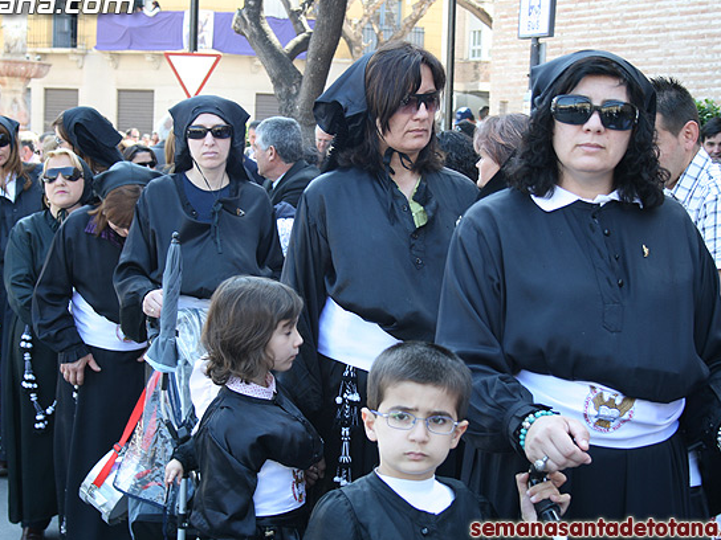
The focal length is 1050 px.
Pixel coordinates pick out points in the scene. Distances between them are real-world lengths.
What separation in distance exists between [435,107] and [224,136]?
144 cm

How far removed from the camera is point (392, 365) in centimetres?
291

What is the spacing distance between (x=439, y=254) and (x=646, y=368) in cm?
125

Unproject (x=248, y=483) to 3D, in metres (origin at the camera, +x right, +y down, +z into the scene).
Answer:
(-0.38, 0.73, 3.62)

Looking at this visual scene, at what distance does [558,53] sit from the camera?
669 inches

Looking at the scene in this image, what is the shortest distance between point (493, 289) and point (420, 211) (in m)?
1.13

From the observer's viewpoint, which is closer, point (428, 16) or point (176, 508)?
point (176, 508)

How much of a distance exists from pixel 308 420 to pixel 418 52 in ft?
4.84

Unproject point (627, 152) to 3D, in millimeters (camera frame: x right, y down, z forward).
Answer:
(785, -345, 3097)

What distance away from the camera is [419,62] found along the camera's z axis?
13.1ft

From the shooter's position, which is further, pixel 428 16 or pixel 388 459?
pixel 428 16

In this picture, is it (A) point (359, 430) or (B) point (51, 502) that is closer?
(A) point (359, 430)

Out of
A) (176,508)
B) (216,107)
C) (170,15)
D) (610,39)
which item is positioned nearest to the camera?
(176,508)

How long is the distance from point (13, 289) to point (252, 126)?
13.6ft

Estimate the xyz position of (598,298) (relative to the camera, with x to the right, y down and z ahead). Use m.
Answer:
(0.65, 0.08, 2.86)

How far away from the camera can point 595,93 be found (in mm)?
3022

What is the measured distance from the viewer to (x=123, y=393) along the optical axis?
18.3 feet

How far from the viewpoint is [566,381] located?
9.42ft

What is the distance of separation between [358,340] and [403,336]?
18 cm

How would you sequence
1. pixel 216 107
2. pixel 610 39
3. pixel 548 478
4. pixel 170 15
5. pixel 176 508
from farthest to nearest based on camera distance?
pixel 170 15
pixel 610 39
pixel 216 107
pixel 176 508
pixel 548 478

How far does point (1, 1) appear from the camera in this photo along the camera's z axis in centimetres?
2832

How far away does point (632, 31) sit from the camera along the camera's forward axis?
1579 centimetres

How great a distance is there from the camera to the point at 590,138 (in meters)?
2.98
